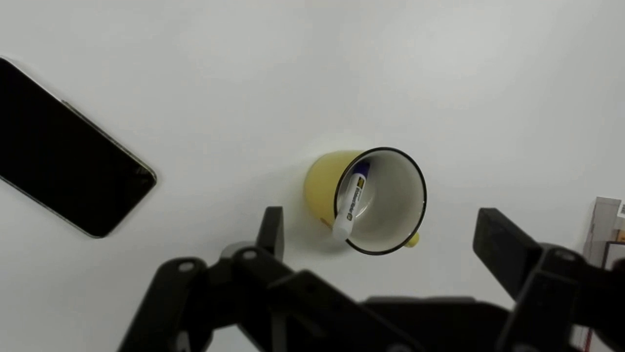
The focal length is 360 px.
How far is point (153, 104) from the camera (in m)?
0.31
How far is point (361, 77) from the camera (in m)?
0.39
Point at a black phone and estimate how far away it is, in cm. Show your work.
Position in the image: (63, 151)
Endpoints: (25, 195), (82, 114)
Span in the image = sqrt((82 - 25)**2 + (195 - 114)**2) = 99 px
Real span ~ 7.5 cm
Depth = focal length * real span / span in the image = 360 * 7.5 / 99 = 27.3 cm
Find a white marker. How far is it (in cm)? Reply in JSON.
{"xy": [351, 203], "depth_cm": 29.8}
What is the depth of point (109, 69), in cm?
29.7
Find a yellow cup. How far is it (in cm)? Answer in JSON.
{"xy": [324, 183], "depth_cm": 32.2}
